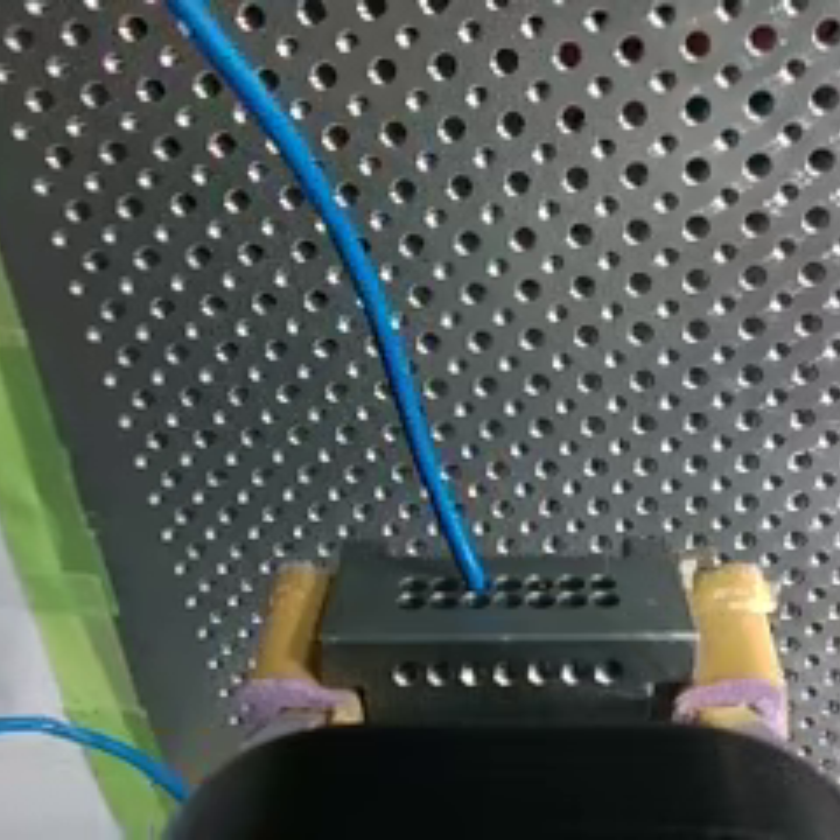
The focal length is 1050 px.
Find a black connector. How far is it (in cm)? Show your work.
Position in the image: (498, 645)
Endpoints: (320, 635), (691, 635)
Span in pixels = 691 - 320 = 371 px
Actual span ~ 4.0 cm
Distance from the camera = focal length * actual span / span in pixels = 1050 * 4.0 / 371 = 11.3 cm
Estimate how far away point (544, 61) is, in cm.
33.8
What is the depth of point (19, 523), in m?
0.474
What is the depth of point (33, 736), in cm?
56.2
